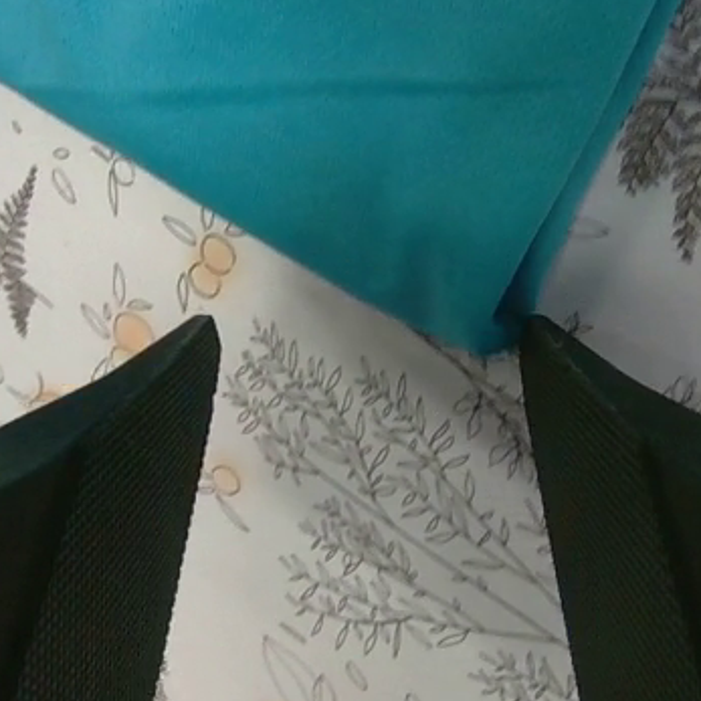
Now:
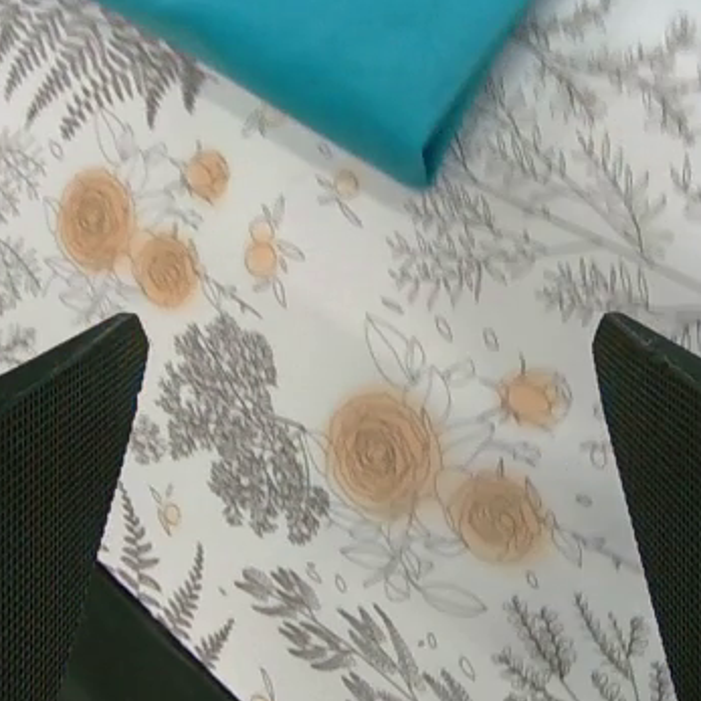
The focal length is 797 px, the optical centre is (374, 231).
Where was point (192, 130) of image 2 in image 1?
[29, 358]
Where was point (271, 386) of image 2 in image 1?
[162, 674]
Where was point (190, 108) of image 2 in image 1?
[22, 330]
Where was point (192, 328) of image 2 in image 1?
hidden
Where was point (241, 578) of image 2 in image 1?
out of view
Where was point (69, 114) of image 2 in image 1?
out of view
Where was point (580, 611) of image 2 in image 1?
out of view
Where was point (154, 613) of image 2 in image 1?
out of view
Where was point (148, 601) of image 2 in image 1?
out of view
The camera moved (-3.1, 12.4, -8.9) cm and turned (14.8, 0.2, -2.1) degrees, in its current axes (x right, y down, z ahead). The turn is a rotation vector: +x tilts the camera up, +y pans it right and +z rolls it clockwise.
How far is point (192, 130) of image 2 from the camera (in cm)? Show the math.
Match in image 1: (29, 358)
Lens distortion: small
With the camera's turn undone = (29, 358) rotated by (-14.8, -0.2, 2.1) degrees = (-10, 569)
Parallax in y = 569 - 130 = 439 px
Pixels from centre = 569 - 231 = 338 px
Depth = (focal length * move down - pixels from centre * move ahead) / parallax = (797 * 12.4 - 338 * (-8.9)) / 439 = (9882.8 - (-3008.2)) / 439 = 12891 / 439 = 29.4 cm
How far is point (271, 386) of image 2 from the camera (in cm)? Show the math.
Match in image 1: (162, 674)
Lens distortion: small
With the camera's turn undone = (162, 674) rotated by (-14.8, -0.2, 2.1) degrees = (90, 987)
Parallax in y = 987 - 386 = 601 px
Pixels from centre = 987 - 231 = 756 px
Depth = (focal length * move down - pixels from centre * move ahead) / parallax = (797 * 12.4 - 756 * (-8.9)) / 601 = (9882.8 - (-6728.4)) / 601 = 16611.2 / 601 = 27.6 cm
